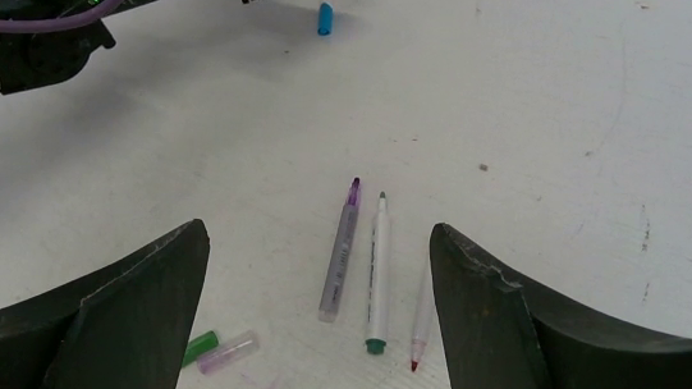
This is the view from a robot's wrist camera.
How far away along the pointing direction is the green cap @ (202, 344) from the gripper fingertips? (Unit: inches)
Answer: 1.6 inches
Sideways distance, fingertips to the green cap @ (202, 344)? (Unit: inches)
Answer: 3.2 inches left
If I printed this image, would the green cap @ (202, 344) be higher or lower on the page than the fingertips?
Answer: lower
